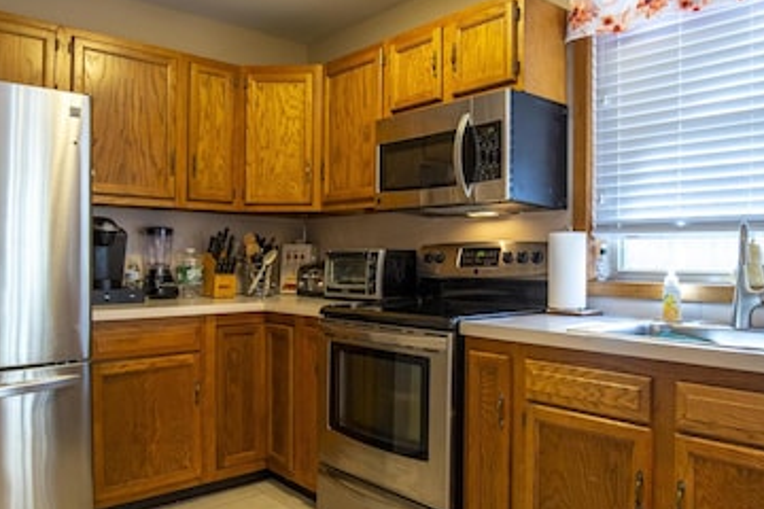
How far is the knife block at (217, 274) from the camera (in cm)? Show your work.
Opposite edges: (217, 258), (217, 299)
Actual span ≈ 22.7 cm
Apparent span = 299 - 258 = 41 px
Focal length ≈ 610 px
Distance from the camera = focal length × actual span / apparent span = 610 × 22.7 / 41 = 337.7 cm
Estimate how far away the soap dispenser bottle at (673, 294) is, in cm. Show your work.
Opposite edges: (672, 270), (671, 324)
Actual span ≈ 18.5 cm
Apparent span = √((672 - 671)² + (324 - 270)²) = 54 px
Distance from the camera = focal length × actual span / apparent span = 610 × 18.5 / 54 = 209.0 cm
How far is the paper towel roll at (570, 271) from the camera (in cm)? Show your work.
Opposite edges: (567, 231), (567, 313)
Actual span ≈ 31.7 cm
Apparent span = 313 - 231 = 82 px
Distance from the camera = focal length × actual span / apparent span = 610 × 31.7 / 82 = 235.8 cm
